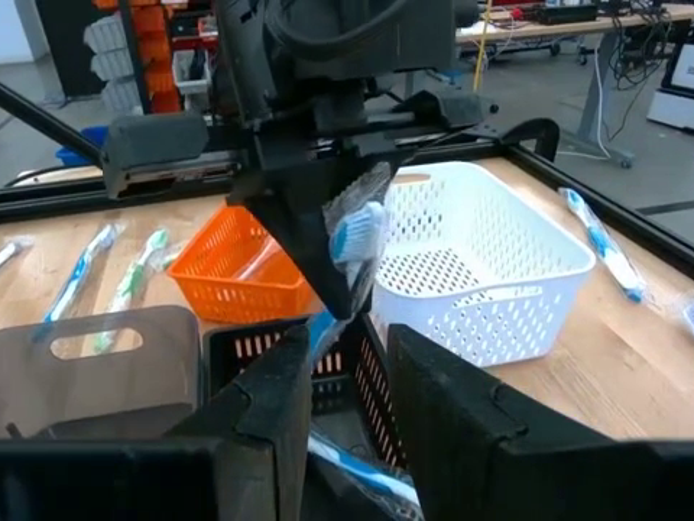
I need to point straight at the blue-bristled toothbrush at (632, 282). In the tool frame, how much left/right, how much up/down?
278 millimetres to the right, 103 millimetres down
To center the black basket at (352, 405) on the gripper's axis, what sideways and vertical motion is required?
24 millimetres to the right, 149 millimetres down
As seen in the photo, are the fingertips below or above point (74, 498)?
above
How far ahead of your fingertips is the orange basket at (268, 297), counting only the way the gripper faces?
235 millimetres
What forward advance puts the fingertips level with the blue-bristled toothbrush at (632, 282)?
278 millimetres
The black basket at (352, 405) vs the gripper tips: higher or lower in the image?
lower
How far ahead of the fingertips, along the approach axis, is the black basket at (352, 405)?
170 millimetres
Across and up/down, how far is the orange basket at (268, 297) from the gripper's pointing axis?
37 millimetres to the left, 97 millimetres down
